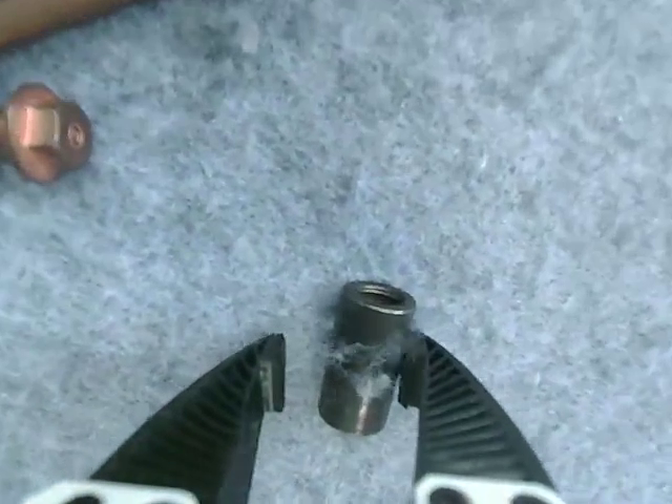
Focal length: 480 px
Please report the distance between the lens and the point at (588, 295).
Around 12.8 cm.
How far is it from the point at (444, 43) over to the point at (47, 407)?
Around 13.1 cm.
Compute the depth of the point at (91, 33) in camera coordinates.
Around 9.8 cm.
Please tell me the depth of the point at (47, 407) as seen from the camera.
Around 12.2 cm.
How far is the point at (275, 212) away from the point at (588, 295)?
Around 8.6 cm.
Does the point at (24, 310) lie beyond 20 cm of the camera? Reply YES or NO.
NO.
